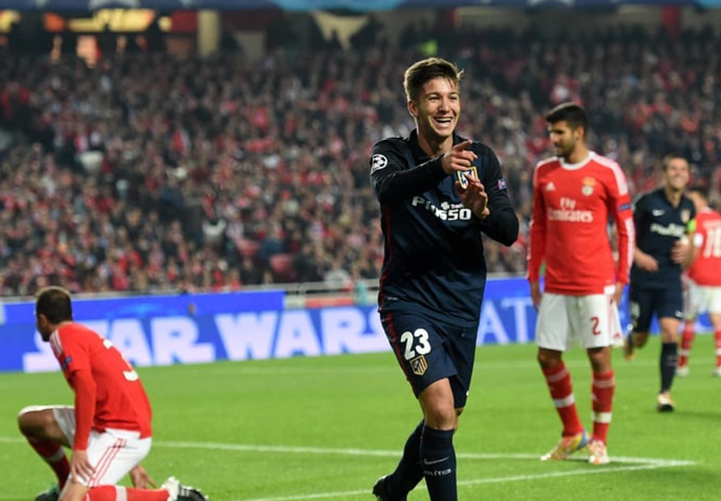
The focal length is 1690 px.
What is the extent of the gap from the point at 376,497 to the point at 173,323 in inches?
661

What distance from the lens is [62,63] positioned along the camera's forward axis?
3860 centimetres

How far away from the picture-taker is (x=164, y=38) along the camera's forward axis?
41.3 metres

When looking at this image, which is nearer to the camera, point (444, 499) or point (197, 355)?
point (444, 499)

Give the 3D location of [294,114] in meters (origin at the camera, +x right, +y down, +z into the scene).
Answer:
(-1.51, -3.11, 38.62)

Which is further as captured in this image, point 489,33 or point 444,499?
point 489,33

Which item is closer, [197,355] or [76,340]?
[76,340]

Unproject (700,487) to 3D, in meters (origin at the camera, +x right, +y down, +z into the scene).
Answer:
(1.97, 1.37, 9.76)

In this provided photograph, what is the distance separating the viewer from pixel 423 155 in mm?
7375

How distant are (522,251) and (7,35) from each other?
13.7 m

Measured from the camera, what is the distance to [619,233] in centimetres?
1164

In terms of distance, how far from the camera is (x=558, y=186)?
1160 cm

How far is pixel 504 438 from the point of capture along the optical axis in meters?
13.3

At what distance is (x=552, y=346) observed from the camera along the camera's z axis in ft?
37.8

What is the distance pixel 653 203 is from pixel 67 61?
25546 millimetres

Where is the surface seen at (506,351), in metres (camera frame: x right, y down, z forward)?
(2.16, 1.49, 24.98)

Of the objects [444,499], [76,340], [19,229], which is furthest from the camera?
[19,229]

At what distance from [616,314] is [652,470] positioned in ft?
4.78

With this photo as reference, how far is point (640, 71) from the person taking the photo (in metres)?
43.9

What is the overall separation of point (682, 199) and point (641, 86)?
28.1 metres

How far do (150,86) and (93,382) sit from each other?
29.0 metres

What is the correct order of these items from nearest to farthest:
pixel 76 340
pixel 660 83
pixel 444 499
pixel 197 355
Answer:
pixel 444 499
pixel 76 340
pixel 197 355
pixel 660 83

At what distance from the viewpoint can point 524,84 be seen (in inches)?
1687
